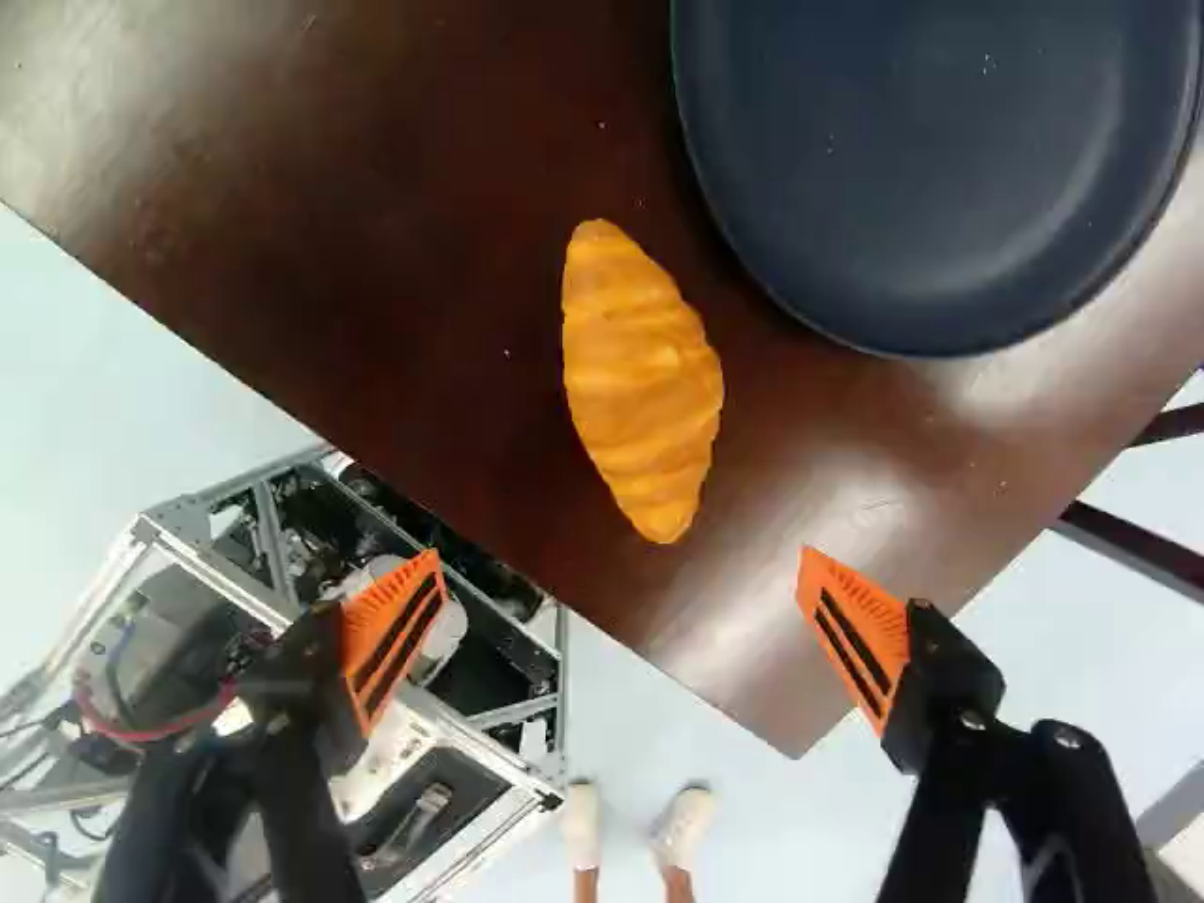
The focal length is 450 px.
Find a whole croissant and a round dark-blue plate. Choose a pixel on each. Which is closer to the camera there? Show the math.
Whole croissant: at (642, 380), depth ≈ 17.9 cm
Round dark-blue plate: at (935, 158), depth ≈ 20.7 cm
Compare the depths: 17.9 < 20.7
Closer to the camera: whole croissant
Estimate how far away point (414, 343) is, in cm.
20.9
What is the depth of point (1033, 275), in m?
0.219
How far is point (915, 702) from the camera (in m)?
0.109
